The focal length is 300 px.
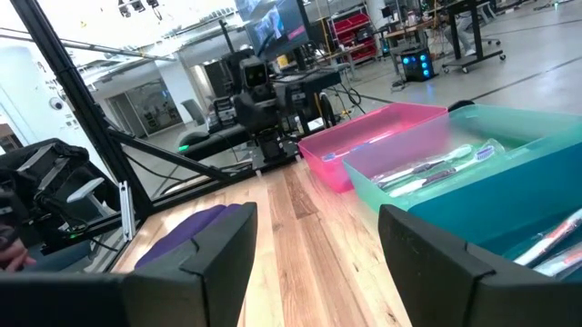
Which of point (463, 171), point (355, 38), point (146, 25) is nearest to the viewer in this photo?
point (463, 171)

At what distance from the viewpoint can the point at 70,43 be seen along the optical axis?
12.991 feet

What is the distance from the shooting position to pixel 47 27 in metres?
0.60

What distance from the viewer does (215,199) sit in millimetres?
709

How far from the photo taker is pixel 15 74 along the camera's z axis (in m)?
3.19

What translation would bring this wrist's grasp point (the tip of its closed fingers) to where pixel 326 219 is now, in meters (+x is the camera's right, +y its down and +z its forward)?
(0.044, 0.068, 0.355)

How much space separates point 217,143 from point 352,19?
4.98 m

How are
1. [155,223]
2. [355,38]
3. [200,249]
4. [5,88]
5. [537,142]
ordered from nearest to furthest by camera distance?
[200,249], [537,142], [155,223], [5,88], [355,38]

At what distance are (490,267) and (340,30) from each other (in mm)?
5743

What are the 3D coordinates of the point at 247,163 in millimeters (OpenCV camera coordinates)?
(-121, -3, 817)

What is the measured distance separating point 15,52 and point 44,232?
3.78 meters

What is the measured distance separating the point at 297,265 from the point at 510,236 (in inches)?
9.54

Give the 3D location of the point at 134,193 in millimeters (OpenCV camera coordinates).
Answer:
(-392, 72, 729)

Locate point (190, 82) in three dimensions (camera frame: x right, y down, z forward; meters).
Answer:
(-1.601, -1.303, 4.656)

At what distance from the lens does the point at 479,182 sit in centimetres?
29.9

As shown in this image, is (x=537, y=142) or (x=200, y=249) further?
(x=537, y=142)

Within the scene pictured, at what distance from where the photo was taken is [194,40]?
4494mm

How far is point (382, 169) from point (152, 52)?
4.82 metres

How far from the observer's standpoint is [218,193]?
73.4 cm

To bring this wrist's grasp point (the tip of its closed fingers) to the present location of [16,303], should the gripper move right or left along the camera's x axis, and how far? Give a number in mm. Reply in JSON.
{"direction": "left", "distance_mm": 44}

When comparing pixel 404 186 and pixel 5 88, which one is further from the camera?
pixel 5 88

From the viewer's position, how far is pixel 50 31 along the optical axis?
1.976 feet

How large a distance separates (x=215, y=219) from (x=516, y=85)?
3865 mm

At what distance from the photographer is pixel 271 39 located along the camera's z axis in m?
1.24

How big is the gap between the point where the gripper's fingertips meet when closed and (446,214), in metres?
0.25

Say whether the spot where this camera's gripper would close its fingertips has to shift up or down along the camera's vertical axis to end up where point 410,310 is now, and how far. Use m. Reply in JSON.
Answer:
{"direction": "down", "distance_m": 0.024}

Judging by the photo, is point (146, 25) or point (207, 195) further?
point (146, 25)
